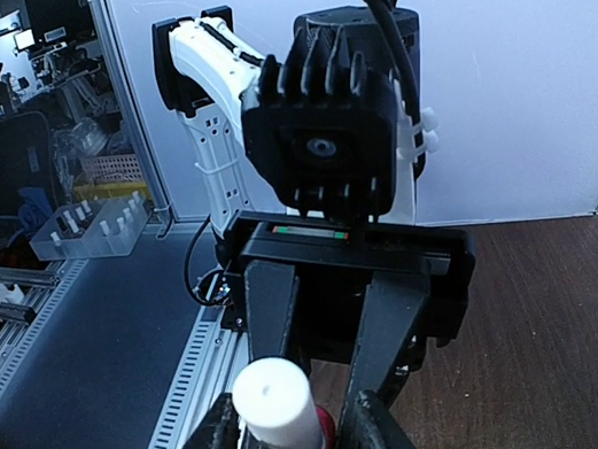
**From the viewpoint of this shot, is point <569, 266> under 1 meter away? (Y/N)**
Y

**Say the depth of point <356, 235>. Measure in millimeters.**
about 145 millimeters

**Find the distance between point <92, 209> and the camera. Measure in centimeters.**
about 89.9 centimeters

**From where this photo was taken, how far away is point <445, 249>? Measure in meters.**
about 0.142 meters

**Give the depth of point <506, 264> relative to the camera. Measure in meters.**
about 0.622 meters

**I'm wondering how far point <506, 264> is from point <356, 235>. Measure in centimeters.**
about 59.3 centimeters

